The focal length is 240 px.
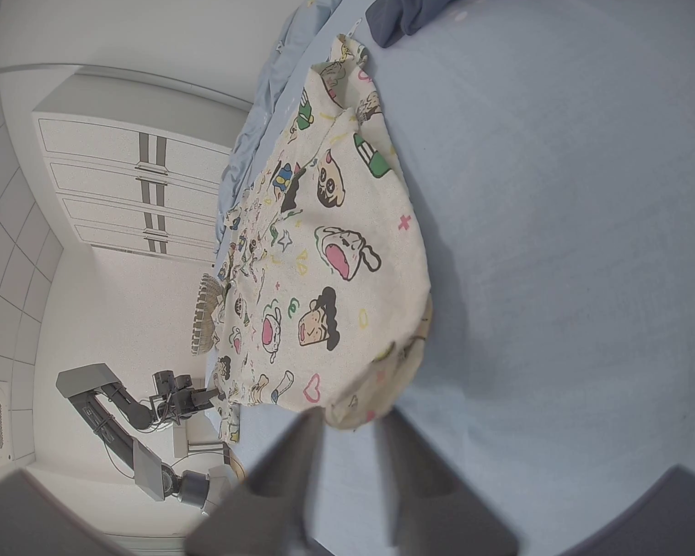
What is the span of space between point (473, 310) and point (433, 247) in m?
0.03

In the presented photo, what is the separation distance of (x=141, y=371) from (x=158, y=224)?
2094 mm

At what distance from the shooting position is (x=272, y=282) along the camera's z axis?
232 mm

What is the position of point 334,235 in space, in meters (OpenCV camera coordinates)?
(-0.008, -0.027, 0.152)

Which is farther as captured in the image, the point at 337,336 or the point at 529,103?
the point at 337,336

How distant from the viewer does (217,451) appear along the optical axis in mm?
2525

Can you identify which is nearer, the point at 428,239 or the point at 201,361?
the point at 428,239

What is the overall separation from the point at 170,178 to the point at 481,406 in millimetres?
1954

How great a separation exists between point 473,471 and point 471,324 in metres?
0.05

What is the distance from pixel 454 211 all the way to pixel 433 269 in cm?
2.6

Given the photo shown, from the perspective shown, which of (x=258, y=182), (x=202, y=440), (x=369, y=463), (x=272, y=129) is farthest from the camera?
(x=202, y=440)

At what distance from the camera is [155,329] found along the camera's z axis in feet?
8.02

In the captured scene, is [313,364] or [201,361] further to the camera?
[201,361]

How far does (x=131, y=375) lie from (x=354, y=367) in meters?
3.75

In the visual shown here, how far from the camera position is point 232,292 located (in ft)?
1.49

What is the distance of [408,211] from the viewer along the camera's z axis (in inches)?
4.29

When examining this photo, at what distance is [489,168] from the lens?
3.17 inches

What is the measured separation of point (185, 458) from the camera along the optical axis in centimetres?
224.5

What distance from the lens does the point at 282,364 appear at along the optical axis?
212 mm

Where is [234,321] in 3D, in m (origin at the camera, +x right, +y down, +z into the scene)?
(-0.221, 0.083, 0.430)

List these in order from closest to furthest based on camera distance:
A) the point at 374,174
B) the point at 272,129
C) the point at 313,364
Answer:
the point at 374,174 → the point at 313,364 → the point at 272,129

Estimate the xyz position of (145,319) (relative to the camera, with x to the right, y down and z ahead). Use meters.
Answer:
(-2.504, 0.494, 2.357)

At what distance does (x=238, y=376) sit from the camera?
0.35 m
